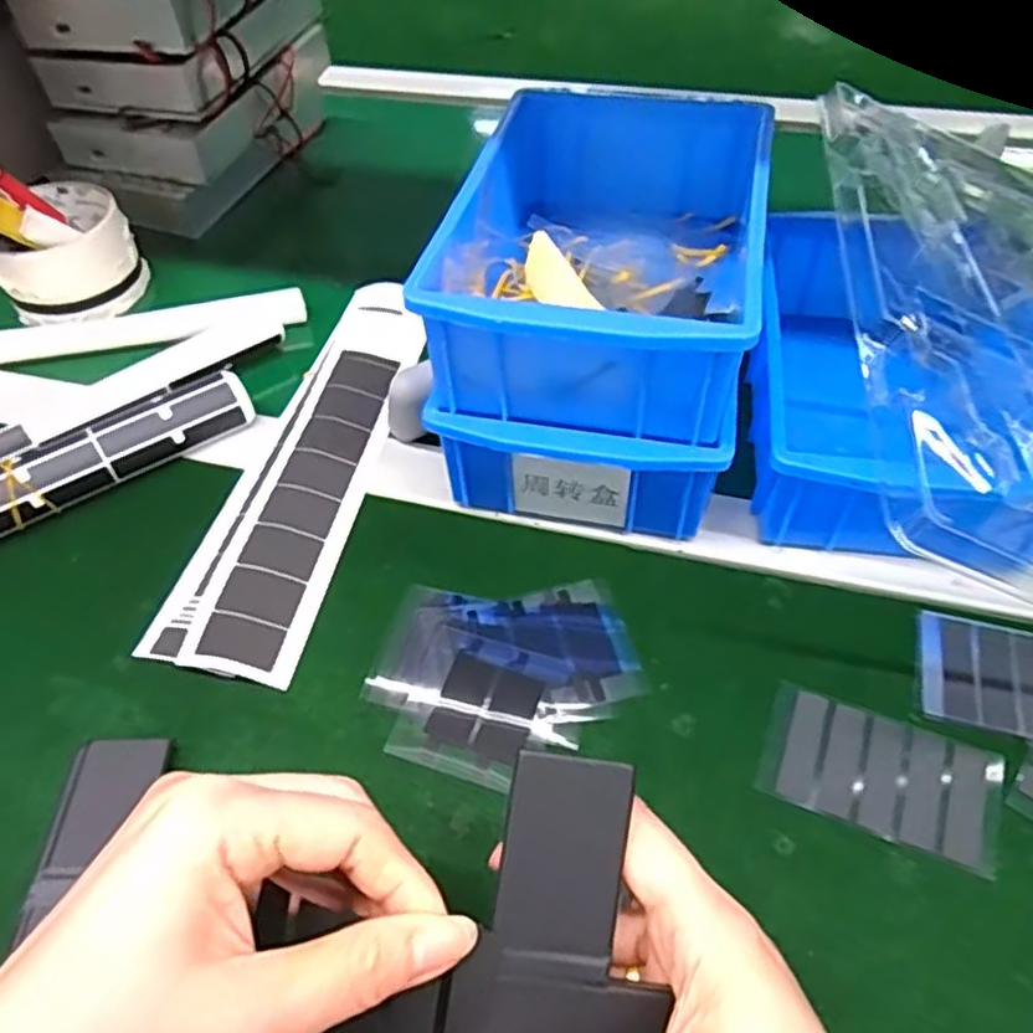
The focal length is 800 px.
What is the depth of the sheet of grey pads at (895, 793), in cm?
30.8
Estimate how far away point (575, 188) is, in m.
0.345
